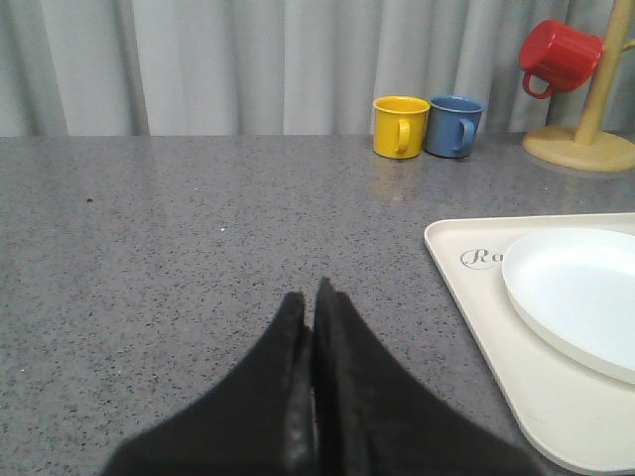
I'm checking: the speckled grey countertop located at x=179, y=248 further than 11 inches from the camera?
yes

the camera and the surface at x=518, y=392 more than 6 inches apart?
yes

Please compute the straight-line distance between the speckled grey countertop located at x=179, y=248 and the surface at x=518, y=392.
Straight line: 12.3 inches.

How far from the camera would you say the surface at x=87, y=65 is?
Maybe 26.7 inches.

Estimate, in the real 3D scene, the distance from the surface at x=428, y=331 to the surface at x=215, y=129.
Around 19.1 inches.

